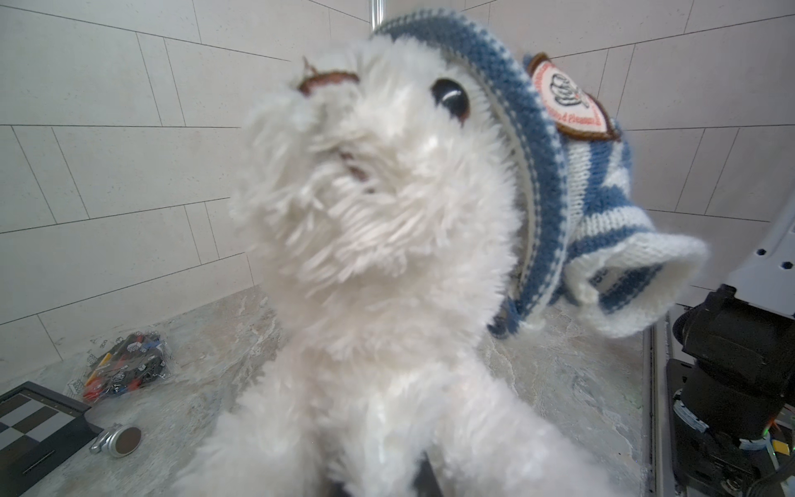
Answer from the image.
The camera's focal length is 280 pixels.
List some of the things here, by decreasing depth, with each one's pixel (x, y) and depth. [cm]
1. clear plastic bag: [122, 365]; 39.8 cm
2. small silver metal object: [119, 440]; 29.8 cm

